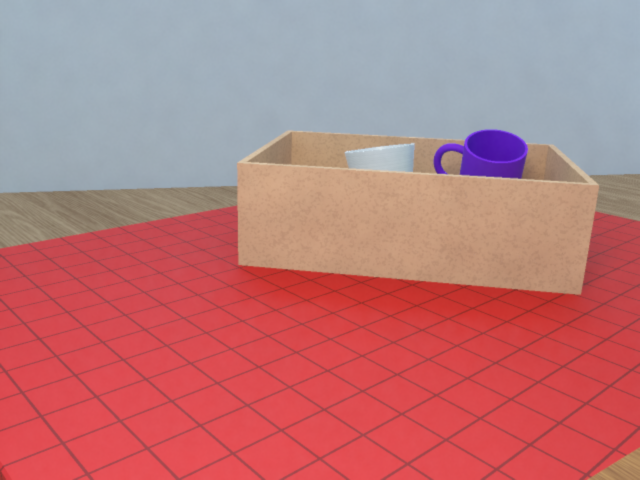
* **sensor-to-spot at (399, 210) distance (millimetres):** 685
* **nearest to cam (the spot at (101, 24)|the spot at (522, 198)):** spot at (522, 198)
* **est. distance the spot at (444, 231) to the spot at (522, 198) (millimetres):** 87
* **lens-to-spot at (541, 139) distance (millimetres):** 4184
* **estimated 3D distance, the spot at (69, 251) to the spot at (399, 210) (millimetres):** 399
* **Distance (the spot at (541, 139), the spot at (401, 179)) (millimetres):** 3817
